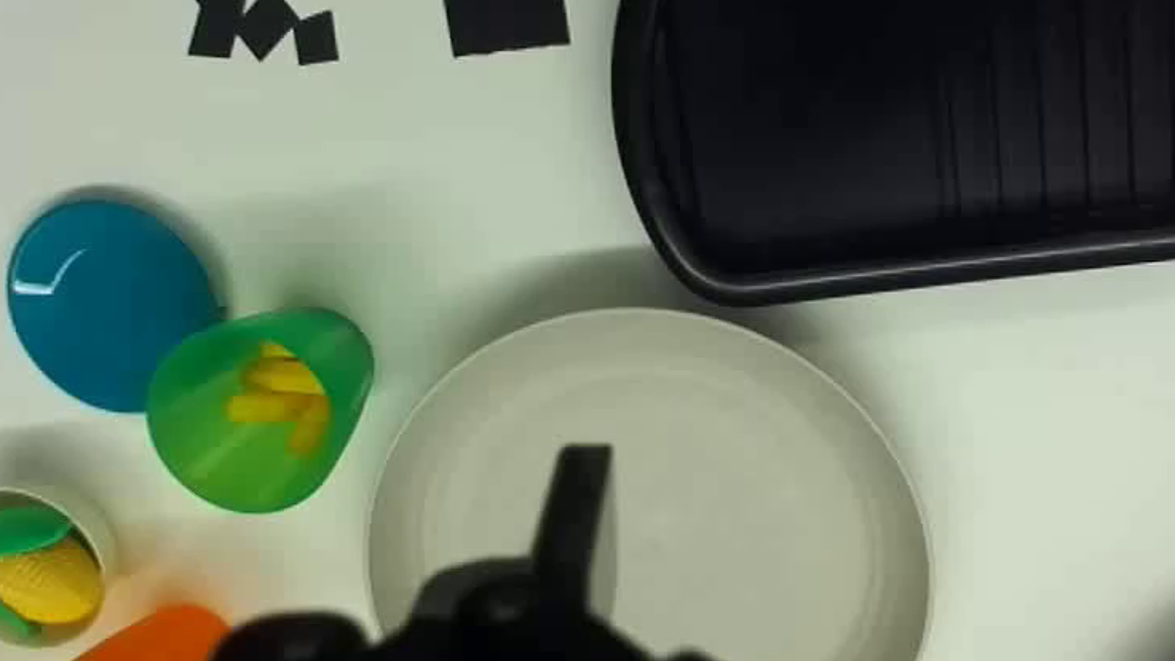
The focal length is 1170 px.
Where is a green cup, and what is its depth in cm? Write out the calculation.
Location: (192, 406)
Edge pixels: (247, 317), (280, 511)
Size in the image = sqrt((280 - 247)^2 + (511 - 317)^2) = 197 px
Real size ≈ 8.1 cm
Distance from the camera = focal length * real size / size in the image = 1170 * 8.1 / 197 = 48.1 cm
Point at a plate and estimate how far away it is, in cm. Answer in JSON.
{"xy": [773, 444], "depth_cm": 51.2}
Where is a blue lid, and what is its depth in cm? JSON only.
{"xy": [104, 300], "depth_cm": 52.6}
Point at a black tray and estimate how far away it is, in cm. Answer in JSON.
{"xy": [821, 110], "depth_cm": 47.3}
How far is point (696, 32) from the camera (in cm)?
46.7
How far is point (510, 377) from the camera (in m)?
0.506
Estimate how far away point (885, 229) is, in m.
0.485
